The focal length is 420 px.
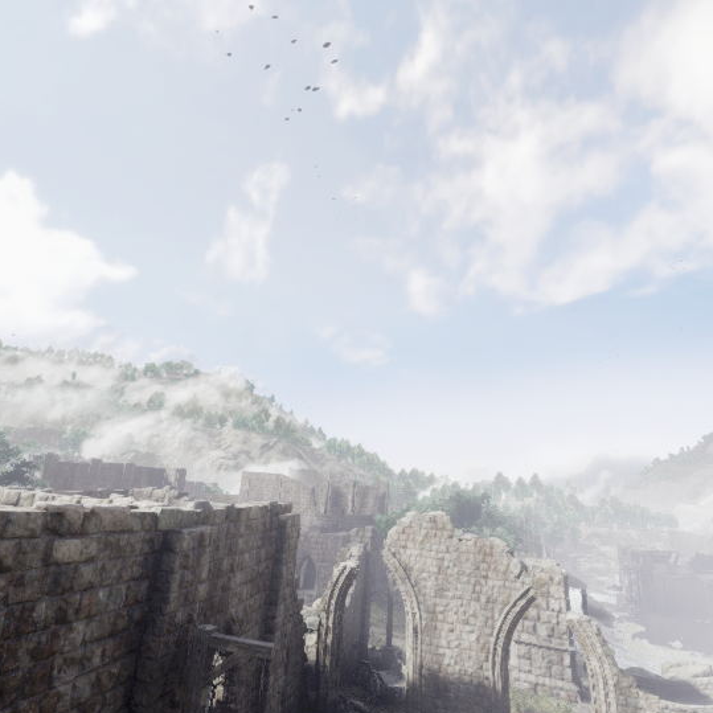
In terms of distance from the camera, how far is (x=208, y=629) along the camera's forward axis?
765 cm

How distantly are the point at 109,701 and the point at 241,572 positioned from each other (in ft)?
14.4

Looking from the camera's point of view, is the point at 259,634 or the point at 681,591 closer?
the point at 259,634

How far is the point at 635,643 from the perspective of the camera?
48229 mm

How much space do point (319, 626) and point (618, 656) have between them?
39.2m

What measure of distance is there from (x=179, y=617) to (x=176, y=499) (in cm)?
1243

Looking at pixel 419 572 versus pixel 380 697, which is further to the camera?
pixel 380 697

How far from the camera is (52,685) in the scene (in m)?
5.82

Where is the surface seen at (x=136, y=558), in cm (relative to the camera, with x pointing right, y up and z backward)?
(-401, -374, -742)

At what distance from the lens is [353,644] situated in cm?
2238

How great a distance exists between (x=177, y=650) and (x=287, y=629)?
19.6ft

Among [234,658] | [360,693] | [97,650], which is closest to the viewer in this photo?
[97,650]

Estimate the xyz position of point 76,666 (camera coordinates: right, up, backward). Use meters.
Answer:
(-4.36, -4.84, -6.24)

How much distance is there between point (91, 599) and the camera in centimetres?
650

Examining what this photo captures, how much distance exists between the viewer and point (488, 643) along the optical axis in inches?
582

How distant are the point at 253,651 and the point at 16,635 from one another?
3.72 meters

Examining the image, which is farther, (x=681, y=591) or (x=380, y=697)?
(x=681, y=591)

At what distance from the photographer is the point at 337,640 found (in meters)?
16.0

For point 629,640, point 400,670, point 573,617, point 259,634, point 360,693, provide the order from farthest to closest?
point 629,640 > point 400,670 > point 360,693 > point 573,617 > point 259,634

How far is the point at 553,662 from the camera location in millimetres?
22529

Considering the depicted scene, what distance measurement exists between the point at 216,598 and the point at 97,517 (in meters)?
4.70

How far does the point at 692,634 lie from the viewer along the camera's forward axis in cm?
5784

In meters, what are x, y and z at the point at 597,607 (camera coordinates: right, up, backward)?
(31.08, -33.18, -56.63)
